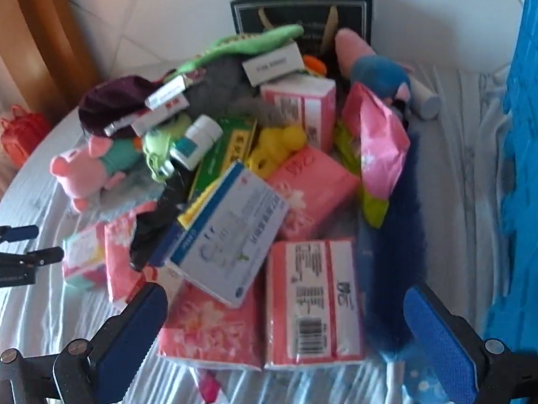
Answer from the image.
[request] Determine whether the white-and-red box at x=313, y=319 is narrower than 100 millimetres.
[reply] Yes.
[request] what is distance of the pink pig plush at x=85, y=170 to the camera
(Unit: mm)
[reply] 355
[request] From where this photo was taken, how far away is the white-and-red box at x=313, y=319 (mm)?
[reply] 210
